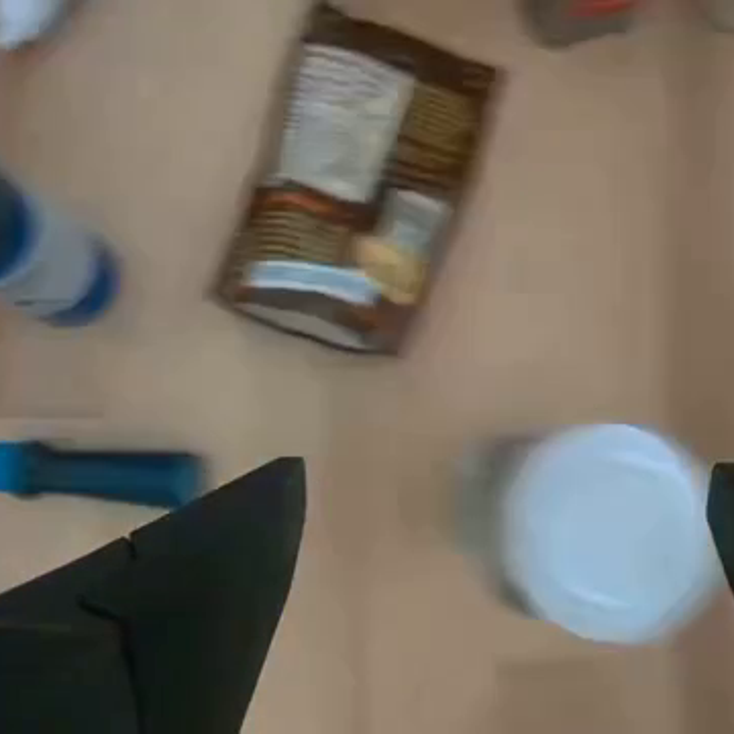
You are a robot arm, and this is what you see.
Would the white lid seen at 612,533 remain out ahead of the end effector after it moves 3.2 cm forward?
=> no
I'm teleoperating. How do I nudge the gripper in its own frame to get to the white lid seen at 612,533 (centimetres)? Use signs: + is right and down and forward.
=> [2.1, 2.2, 1.9]
